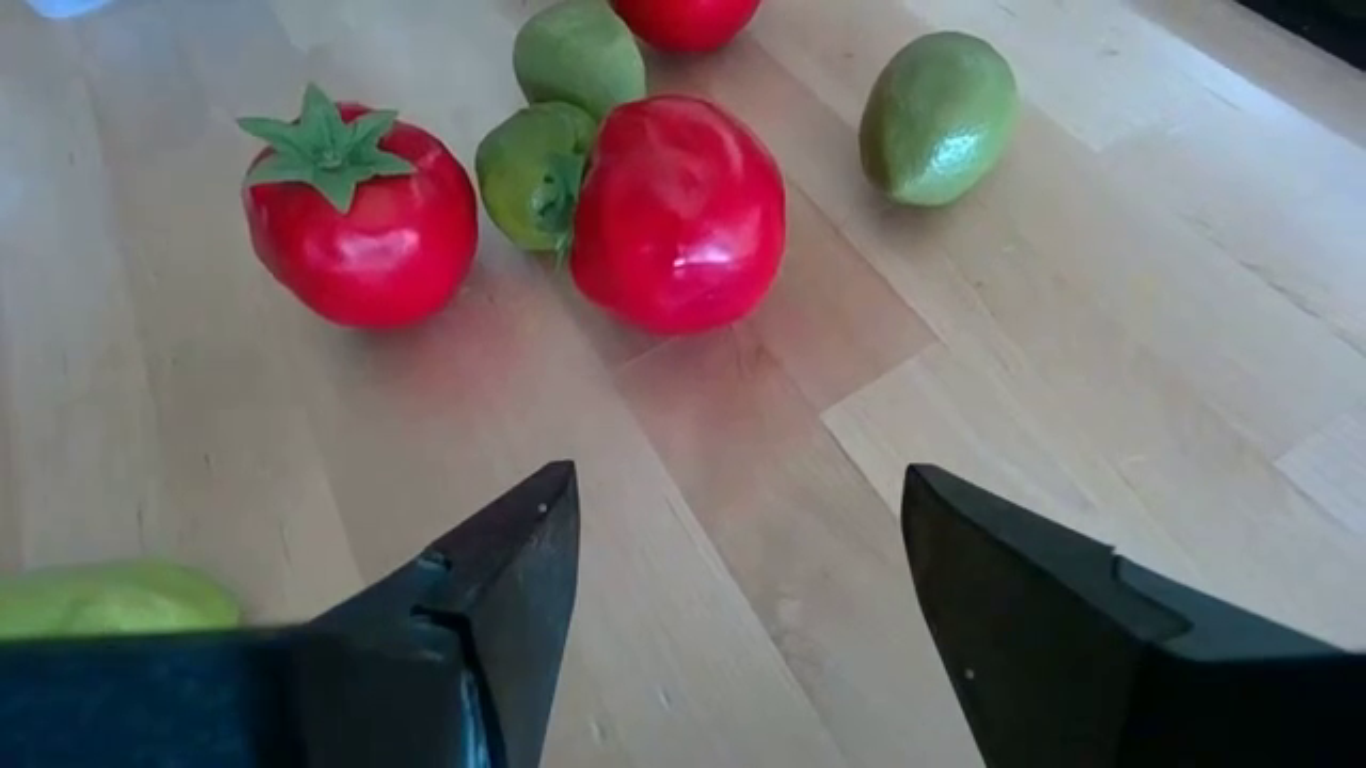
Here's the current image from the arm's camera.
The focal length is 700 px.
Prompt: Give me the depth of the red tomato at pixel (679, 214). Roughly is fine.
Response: ~18cm

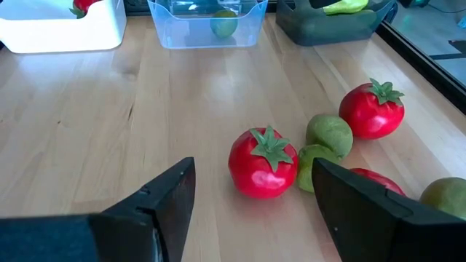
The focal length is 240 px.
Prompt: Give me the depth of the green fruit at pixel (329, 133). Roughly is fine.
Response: ~27cm

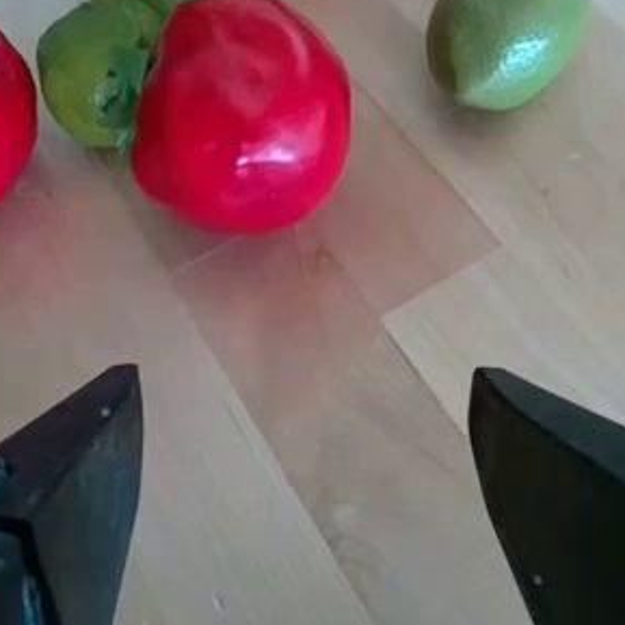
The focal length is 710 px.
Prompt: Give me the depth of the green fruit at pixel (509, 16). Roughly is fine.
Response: ~22cm

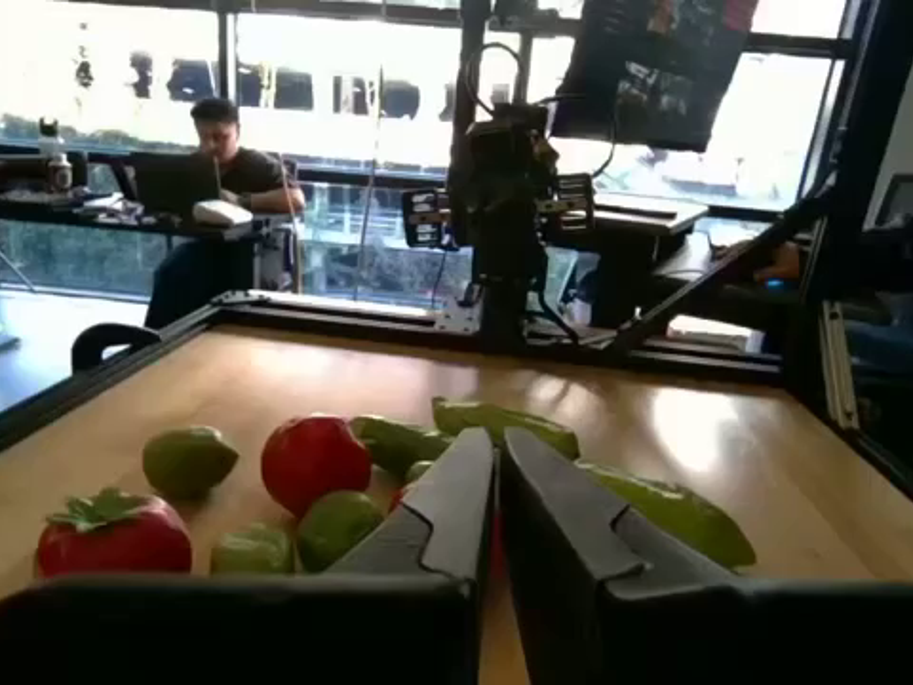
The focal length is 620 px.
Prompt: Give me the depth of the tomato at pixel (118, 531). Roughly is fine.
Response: ~29cm

